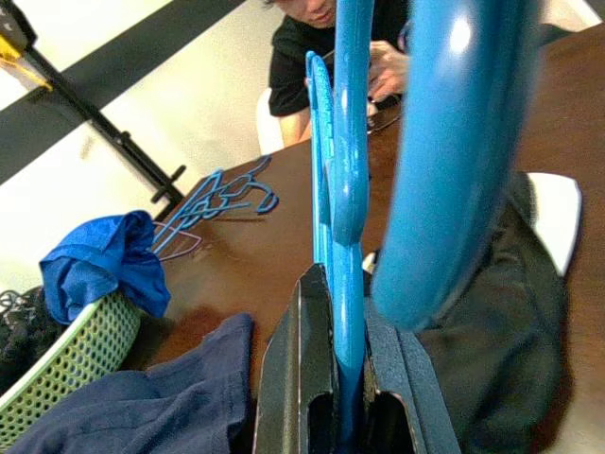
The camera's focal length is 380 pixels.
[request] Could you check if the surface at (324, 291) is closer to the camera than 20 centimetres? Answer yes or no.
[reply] Yes
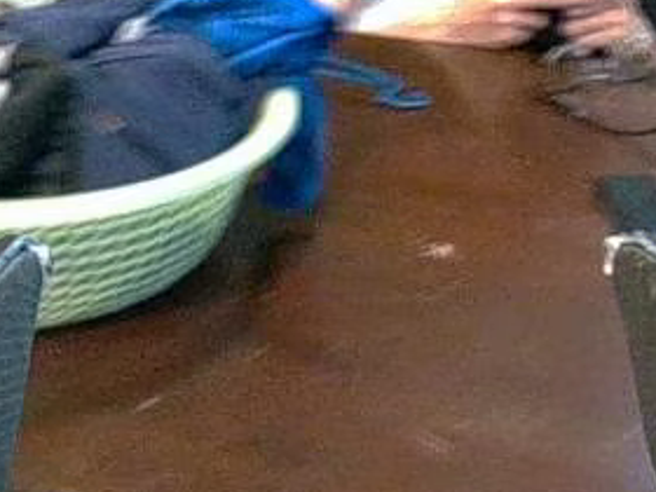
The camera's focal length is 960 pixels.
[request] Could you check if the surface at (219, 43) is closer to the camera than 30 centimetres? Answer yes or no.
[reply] No
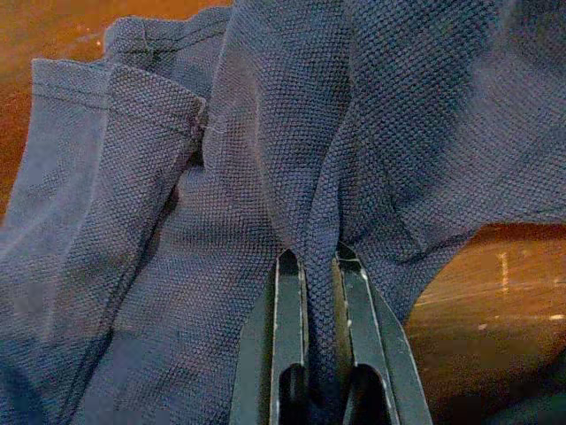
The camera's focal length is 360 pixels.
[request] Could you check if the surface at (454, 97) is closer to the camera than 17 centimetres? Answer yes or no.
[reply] Yes
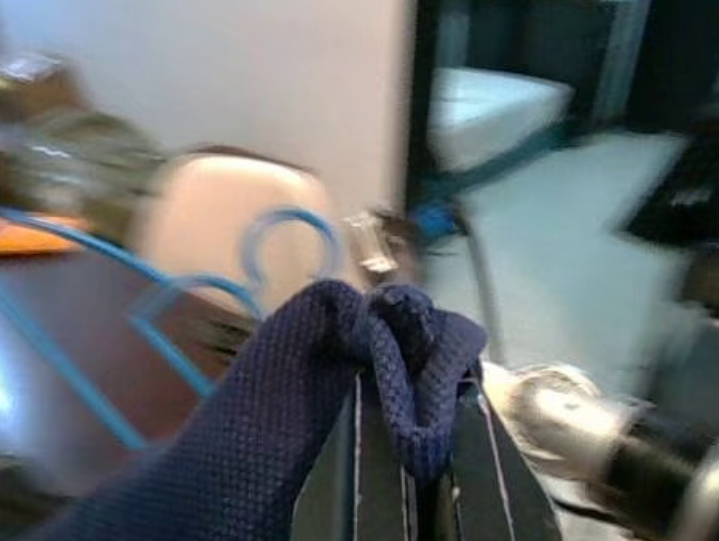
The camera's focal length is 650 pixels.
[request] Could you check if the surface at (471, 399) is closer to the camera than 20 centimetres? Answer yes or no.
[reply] Yes
